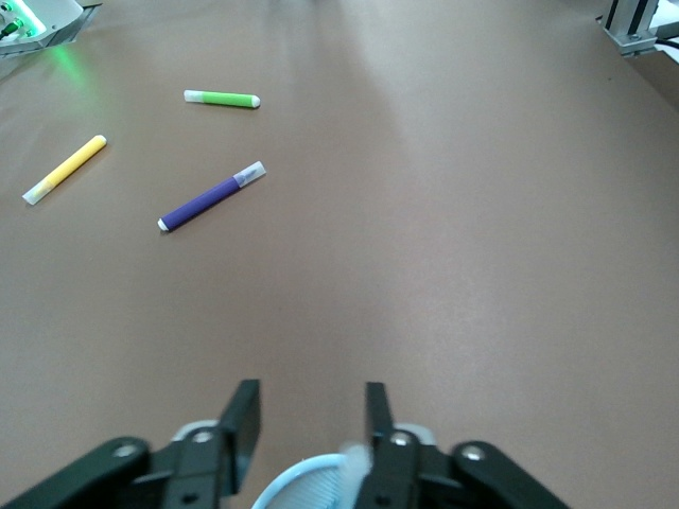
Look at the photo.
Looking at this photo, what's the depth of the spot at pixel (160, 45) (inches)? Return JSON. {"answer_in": 30.0}
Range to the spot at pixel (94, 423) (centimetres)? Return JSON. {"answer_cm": 32.9}
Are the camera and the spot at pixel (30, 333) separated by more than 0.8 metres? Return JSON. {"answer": false}
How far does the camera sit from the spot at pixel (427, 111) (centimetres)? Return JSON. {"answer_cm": 48.7}
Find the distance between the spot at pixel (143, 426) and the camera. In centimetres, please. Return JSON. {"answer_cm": 32.0}
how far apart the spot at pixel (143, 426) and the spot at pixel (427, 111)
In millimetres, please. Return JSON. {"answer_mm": 433}
